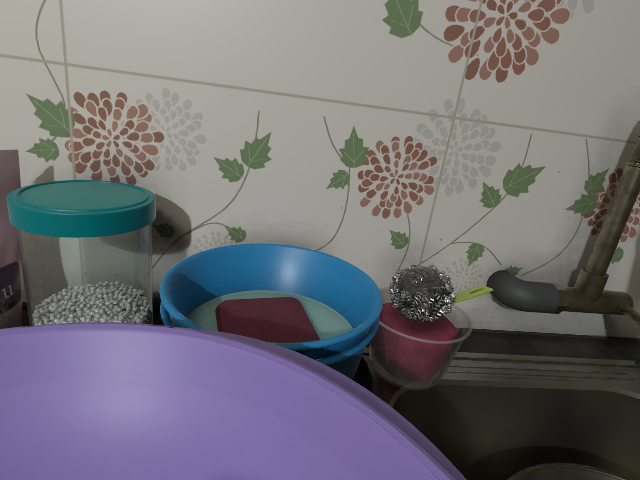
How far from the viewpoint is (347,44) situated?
40.1 cm

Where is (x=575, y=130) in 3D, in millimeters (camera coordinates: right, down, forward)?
(296, -127, 457)

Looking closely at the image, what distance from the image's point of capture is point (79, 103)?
1.294 ft

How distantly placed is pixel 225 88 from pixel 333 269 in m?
0.219

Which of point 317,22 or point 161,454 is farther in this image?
point 317,22

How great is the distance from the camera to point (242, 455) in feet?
0.697

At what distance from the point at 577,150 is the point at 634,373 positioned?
286 millimetres

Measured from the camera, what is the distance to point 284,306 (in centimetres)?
40.7

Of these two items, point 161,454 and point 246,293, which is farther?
point 246,293

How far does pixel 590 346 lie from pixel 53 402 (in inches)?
24.24

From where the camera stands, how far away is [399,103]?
1.397 feet

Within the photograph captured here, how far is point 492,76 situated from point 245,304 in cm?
35.8

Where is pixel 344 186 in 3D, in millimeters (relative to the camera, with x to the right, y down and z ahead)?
(28, -61, 452)

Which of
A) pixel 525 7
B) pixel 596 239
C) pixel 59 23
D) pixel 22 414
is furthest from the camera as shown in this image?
pixel 596 239

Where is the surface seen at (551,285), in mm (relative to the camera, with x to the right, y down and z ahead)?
(284, 56, 483)

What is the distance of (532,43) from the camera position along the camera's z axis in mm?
418

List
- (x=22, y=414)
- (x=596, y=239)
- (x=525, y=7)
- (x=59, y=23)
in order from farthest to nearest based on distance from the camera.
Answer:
(x=596, y=239) > (x=525, y=7) > (x=59, y=23) > (x=22, y=414)

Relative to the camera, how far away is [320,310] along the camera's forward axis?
1.395ft

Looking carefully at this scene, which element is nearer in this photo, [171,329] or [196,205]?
[171,329]

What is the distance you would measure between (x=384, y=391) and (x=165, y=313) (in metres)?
0.227

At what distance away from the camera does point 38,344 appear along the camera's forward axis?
0.682 ft

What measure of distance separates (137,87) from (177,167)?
0.281 ft

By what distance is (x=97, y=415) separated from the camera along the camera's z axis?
0.217 metres
